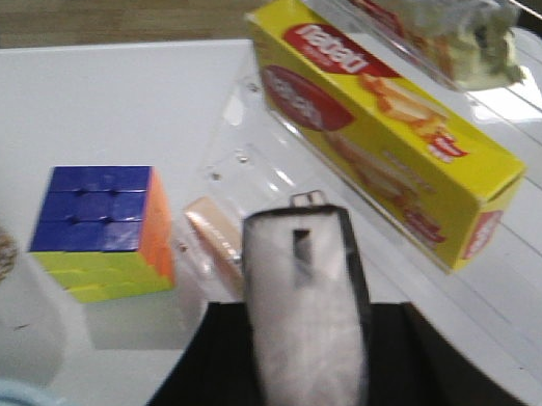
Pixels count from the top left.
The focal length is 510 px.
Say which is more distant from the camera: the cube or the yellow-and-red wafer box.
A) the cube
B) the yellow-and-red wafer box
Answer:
A
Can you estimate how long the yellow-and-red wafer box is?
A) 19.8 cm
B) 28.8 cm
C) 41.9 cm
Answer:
A
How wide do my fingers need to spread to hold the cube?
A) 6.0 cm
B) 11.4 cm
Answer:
B
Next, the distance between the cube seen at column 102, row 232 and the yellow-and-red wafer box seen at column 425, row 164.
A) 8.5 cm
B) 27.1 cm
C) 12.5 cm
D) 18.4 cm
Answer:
B
